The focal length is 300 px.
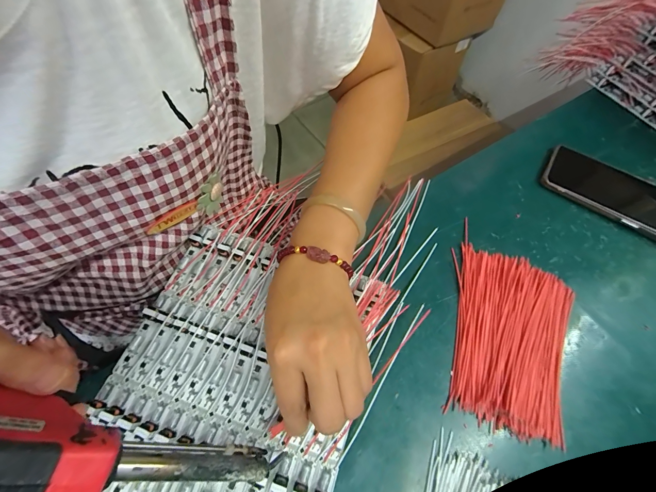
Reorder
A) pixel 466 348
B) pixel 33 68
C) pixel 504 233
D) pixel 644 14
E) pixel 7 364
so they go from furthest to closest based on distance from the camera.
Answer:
pixel 644 14 → pixel 504 233 → pixel 466 348 → pixel 7 364 → pixel 33 68

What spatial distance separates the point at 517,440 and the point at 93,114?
1.191 feet

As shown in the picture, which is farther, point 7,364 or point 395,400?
point 395,400

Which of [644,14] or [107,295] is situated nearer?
[107,295]

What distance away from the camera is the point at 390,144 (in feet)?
0.939

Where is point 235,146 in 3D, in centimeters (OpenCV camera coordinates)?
(-8.4, -9.0, 26.7)

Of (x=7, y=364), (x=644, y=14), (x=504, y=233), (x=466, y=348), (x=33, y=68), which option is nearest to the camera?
(x=33, y=68)

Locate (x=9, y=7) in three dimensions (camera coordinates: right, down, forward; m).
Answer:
(-0.129, -0.096, 0.119)

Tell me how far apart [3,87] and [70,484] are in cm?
18.0

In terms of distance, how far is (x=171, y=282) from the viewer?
10.90 inches

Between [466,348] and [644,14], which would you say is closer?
[466,348]

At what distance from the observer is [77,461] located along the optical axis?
13.1cm

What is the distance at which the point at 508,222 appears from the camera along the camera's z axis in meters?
0.331

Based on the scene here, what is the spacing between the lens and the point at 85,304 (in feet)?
0.900

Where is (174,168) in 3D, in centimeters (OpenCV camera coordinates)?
(-9.9, -5.0, 19.0)

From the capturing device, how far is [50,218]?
0.163 m

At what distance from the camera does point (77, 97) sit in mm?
150

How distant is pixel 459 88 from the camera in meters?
1.445

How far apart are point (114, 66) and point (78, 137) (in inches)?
1.73

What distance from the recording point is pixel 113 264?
0.250 meters

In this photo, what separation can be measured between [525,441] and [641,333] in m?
0.163

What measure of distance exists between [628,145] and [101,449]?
62.1 cm

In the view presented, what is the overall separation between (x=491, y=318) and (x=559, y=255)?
0.392 feet
